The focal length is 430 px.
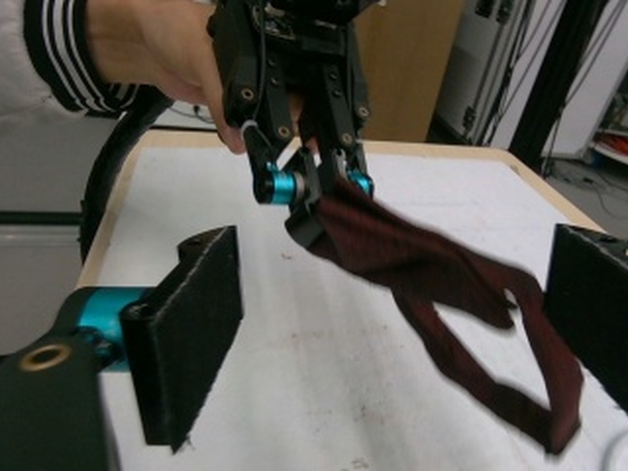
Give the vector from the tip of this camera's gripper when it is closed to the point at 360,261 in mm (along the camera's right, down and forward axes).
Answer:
(1, 4, 59)

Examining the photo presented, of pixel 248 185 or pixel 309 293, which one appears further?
pixel 248 185

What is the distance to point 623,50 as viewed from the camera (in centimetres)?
209.1

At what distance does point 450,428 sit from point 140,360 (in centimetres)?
24.3

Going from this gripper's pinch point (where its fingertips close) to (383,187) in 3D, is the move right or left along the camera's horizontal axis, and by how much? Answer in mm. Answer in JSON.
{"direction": "right", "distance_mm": 67}

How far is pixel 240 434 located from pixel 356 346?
0.100 m

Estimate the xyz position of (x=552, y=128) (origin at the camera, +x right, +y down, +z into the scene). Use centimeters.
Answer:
(78.5, -35.2, 133.7)

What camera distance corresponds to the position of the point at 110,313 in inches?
2.90

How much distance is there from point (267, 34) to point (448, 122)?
2392mm

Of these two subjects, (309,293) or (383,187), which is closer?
(309,293)

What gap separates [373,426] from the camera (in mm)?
255

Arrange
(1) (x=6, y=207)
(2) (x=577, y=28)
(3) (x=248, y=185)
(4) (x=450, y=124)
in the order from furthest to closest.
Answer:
(4) (x=450, y=124)
(1) (x=6, y=207)
(2) (x=577, y=28)
(3) (x=248, y=185)

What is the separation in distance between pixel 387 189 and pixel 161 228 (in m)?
0.259

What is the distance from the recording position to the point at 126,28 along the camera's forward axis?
0.255 meters

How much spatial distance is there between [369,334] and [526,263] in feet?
0.673

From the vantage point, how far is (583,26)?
1157mm

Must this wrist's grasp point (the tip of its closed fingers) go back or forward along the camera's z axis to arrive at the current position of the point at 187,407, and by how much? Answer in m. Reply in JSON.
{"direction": "back", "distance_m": 0.037}

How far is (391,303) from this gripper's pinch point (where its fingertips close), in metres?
0.245

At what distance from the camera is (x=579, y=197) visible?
2233mm

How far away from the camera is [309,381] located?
278 mm

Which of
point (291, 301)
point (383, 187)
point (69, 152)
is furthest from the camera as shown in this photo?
point (69, 152)

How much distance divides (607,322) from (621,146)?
3209 millimetres

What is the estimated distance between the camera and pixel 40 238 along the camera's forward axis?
4.820ft

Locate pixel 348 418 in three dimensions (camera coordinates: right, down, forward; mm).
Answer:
(21, 112, 258)

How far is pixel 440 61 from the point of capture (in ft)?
6.251

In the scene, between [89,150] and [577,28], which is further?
[89,150]

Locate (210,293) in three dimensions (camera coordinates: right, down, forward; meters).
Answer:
(-0.020, 0.011, 0.086)
